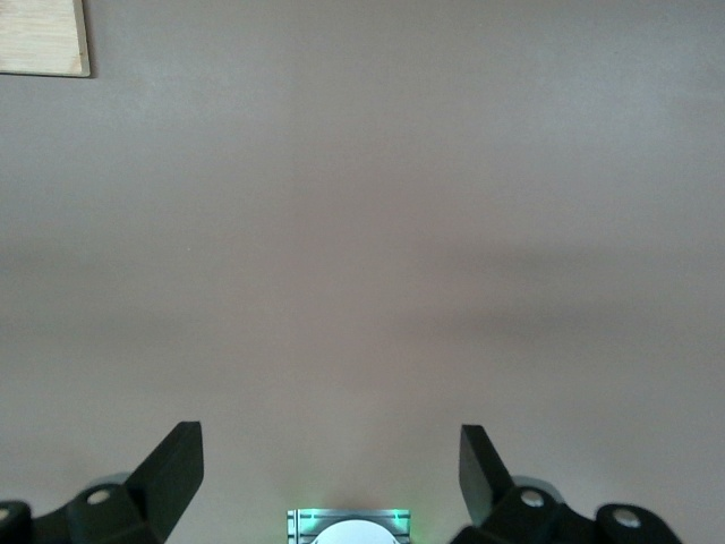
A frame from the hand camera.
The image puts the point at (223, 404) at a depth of 632 millimeters.
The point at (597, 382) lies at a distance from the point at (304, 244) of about 470 millimeters.
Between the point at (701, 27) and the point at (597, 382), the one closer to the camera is the point at (701, 27).
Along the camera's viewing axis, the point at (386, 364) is 622 millimeters out.
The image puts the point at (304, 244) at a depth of 572 millimeters.
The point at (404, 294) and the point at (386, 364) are 107 millimeters apart.
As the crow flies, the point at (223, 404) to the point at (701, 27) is 778 millimeters.
